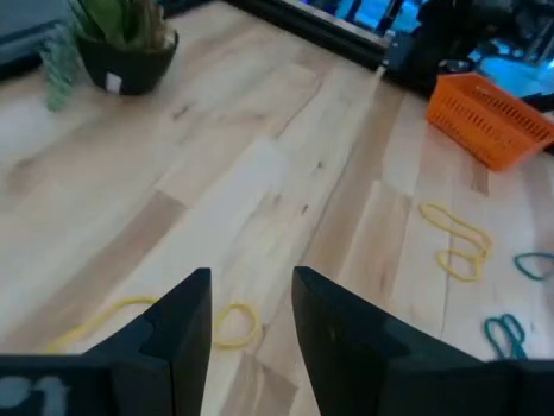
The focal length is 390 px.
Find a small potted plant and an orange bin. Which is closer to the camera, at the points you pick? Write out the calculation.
Small potted plant: pixel (117, 33), depth ≈ 33.8 cm
Orange bin: pixel (499, 128), depth ≈ 47.7 cm
Compare the depths: 33.8 < 47.7
Answer: small potted plant
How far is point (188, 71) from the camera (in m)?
0.473
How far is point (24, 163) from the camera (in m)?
0.306
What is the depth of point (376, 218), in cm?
37.2
